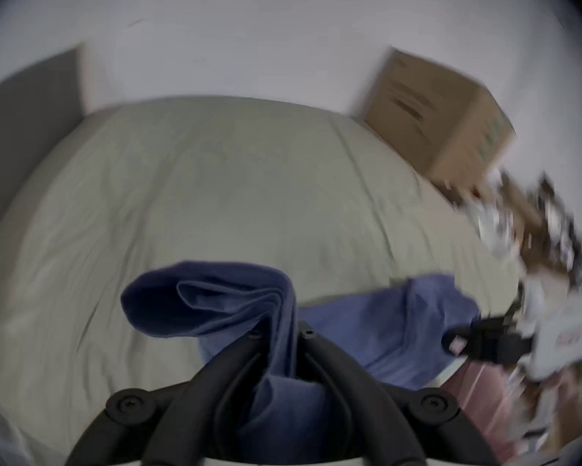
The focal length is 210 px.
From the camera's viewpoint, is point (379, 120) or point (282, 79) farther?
point (379, 120)

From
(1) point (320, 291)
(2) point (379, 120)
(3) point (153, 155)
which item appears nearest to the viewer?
(1) point (320, 291)

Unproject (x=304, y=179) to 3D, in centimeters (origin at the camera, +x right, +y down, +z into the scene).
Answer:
(3.2, -12.8, 49.3)

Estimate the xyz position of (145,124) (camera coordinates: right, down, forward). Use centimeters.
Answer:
(-48.5, -36.8, 52.8)

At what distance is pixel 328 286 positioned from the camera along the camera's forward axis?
0.320 meters

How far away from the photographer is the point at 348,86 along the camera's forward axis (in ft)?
3.022

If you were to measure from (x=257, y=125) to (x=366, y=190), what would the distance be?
42.4cm

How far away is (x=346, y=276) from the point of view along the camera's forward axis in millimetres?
341

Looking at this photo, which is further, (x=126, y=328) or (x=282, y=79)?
(x=282, y=79)

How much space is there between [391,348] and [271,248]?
0.247m

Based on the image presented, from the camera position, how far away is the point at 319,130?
75.9cm

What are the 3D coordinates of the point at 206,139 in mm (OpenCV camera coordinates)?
(-236, -266, 522)

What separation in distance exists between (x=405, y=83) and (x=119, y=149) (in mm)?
1180

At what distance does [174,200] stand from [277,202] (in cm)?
20.5

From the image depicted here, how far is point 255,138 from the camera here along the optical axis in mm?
585

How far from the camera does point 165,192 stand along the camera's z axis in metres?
0.361

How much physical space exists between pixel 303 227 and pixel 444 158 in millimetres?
725

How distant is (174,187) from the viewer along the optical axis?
0.375 m

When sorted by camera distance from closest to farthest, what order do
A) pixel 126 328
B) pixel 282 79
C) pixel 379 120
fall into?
pixel 126 328 < pixel 282 79 < pixel 379 120

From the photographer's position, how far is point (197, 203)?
1.190 ft

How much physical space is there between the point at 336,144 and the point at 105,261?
2.463 ft

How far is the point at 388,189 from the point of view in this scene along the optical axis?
583 millimetres

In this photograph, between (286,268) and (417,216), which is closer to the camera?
(286,268)
